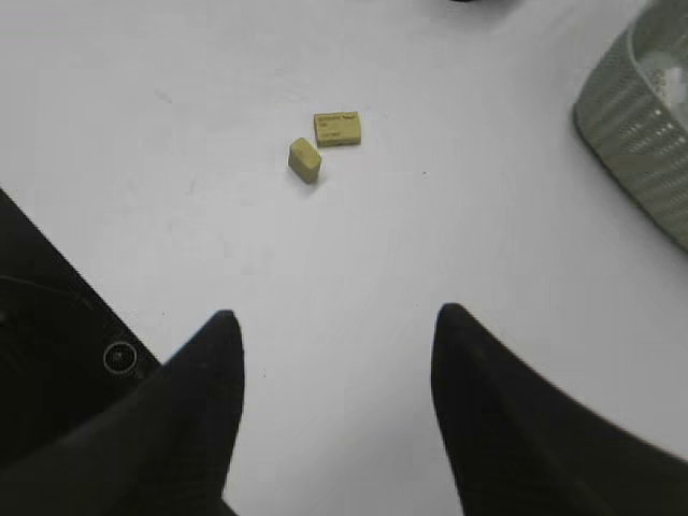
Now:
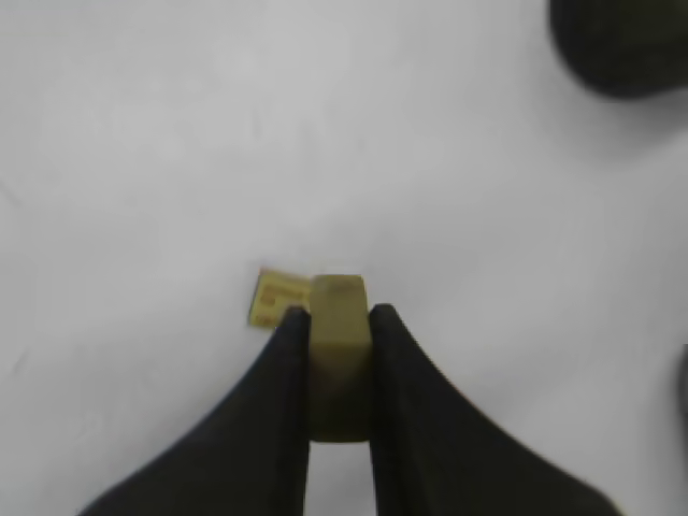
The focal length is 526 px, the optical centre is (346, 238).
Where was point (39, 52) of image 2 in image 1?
[181, 29]
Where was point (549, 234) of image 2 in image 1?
[466, 64]
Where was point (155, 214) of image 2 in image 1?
[252, 94]
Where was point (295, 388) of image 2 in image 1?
on the gripper
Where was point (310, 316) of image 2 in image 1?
on the gripper
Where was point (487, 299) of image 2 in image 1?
[443, 105]
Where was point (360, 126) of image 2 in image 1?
[344, 30]
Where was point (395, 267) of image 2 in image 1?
[385, 98]
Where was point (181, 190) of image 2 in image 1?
[262, 80]
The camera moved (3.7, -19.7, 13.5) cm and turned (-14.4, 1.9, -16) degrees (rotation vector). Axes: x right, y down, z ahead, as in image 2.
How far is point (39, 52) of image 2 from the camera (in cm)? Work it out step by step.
Same point in image 1: (181, 29)
Lens distortion: small
Without the rotation = (181, 29) rotated by (14.4, -1.9, 16) degrees = (229, -197)
Shift in y = -197 - 52 = -249 px
Pixels from centre = -197 - 238 = -435 px
Depth = (focal length * move down - pixels from centre * move ahead) / shift = (526 * (-19.7) - (-435) * 13.5) / (-249) = (-10362.2 - (-5872.5)) / (-249) = -4489.7 / (-249) = 18.0 cm
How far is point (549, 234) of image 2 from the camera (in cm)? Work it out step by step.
Same point in image 1: (466, 64)
Lens distortion: small
Without the rotation = (466, 64) rotated by (14.4, -1.9, 16) degrees = (528, -51)
Shift in y = -51 - 234 = -285 px
Pixels from centre = -51 - 238 = -289 px
Depth = (focal length * move down - pixels from centre * move ahead) / shift = (526 * (-19.7) - (-289) * 13.5) / (-285) = (-10362.2 - (-3901.5)) / (-285) = -6460.7 / (-285) = 22.7 cm
